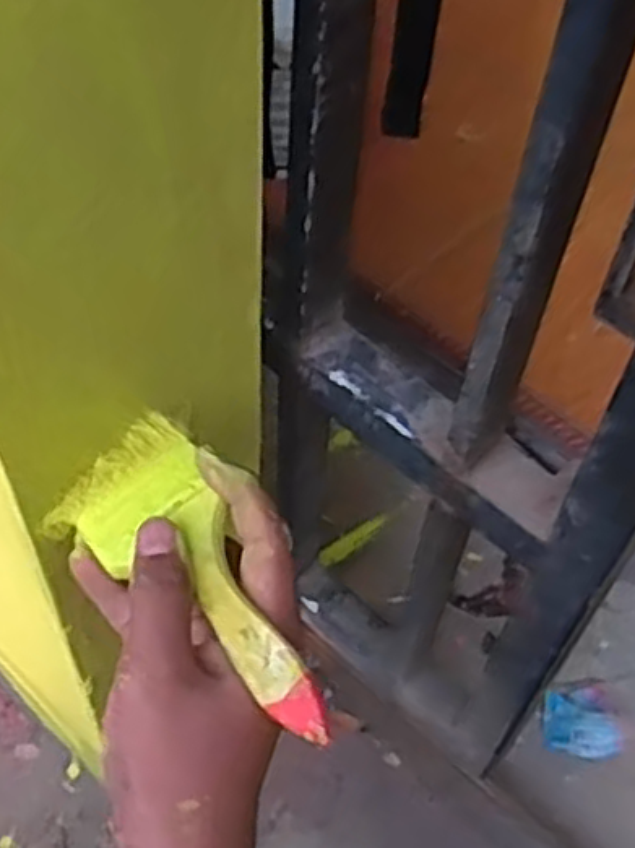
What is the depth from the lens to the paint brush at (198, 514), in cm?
37.9
